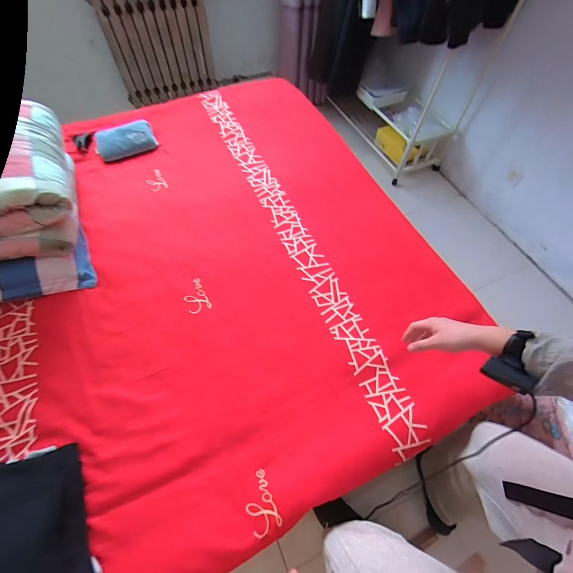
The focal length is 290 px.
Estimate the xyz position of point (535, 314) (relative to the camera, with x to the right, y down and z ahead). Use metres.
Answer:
(1.428, 0.162, 1.641)

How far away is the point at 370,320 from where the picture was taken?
943mm

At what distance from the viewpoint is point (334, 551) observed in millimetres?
624

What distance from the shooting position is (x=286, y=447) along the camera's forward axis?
74.6cm

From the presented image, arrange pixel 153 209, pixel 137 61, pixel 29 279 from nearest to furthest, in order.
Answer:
pixel 29 279 → pixel 153 209 → pixel 137 61

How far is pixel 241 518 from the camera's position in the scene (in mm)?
674

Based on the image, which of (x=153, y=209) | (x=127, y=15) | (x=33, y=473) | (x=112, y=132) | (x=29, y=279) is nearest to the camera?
(x=33, y=473)

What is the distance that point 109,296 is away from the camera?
0.960 metres

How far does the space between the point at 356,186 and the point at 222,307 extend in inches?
32.76

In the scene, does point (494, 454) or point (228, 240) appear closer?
point (494, 454)

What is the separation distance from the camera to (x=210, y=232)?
43.75 inches

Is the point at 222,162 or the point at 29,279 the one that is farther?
the point at 222,162

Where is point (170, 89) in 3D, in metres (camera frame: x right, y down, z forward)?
(-0.773, -1.317, 1.910)

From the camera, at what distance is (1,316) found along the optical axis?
91.9 centimetres

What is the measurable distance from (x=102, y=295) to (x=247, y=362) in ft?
1.804

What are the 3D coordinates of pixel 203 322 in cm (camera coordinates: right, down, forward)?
(-26.8, 11.8, 92.4)

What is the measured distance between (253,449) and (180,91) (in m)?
2.236

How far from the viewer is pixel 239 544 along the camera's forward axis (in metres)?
0.650

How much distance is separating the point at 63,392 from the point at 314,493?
739 mm

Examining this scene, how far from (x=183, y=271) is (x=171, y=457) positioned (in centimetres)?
57.1

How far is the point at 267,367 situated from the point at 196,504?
1.196 ft

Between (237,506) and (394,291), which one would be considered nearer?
(237,506)

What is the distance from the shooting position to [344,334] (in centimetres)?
91.2
